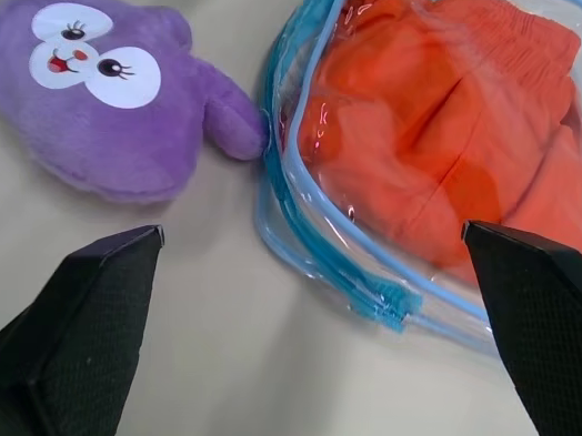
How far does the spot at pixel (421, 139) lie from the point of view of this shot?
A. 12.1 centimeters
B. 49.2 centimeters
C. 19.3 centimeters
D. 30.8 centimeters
C
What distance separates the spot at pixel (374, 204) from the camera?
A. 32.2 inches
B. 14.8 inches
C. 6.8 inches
C
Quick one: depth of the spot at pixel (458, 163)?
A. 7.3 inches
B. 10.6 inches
A
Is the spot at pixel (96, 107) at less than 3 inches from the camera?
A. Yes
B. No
B
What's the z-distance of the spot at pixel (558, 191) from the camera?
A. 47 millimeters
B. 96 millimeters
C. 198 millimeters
C
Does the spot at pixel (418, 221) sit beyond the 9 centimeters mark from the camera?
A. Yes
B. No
A
